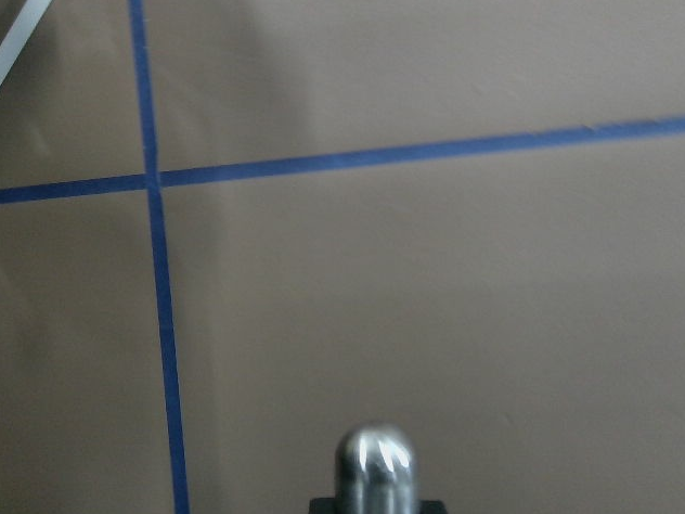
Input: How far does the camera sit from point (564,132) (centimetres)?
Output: 29.0 centimetres
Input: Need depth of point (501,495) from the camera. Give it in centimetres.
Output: 29.8 centimetres
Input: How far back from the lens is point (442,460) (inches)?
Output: 11.9 inches
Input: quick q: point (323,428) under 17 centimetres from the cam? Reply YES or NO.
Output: NO
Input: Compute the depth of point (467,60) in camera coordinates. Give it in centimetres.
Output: 29.5 centimetres
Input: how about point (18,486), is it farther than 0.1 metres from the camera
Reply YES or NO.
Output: YES
